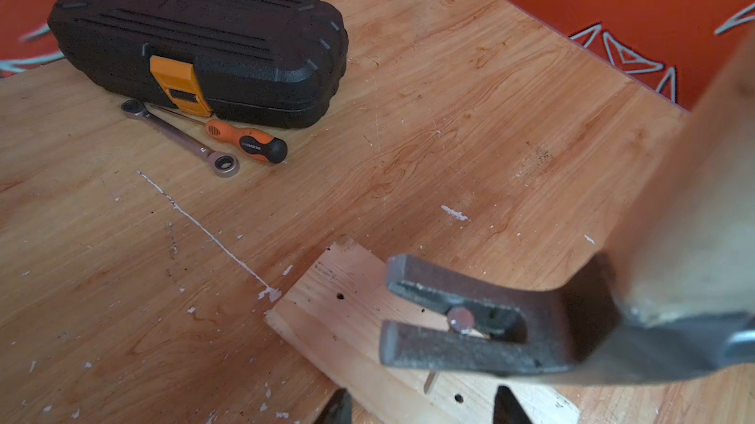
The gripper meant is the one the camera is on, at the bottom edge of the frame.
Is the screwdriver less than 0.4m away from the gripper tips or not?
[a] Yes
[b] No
[a] Yes
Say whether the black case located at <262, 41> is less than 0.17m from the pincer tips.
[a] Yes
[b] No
[b] No
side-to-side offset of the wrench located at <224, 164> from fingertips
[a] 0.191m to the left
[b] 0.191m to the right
[a] 0.191m to the left
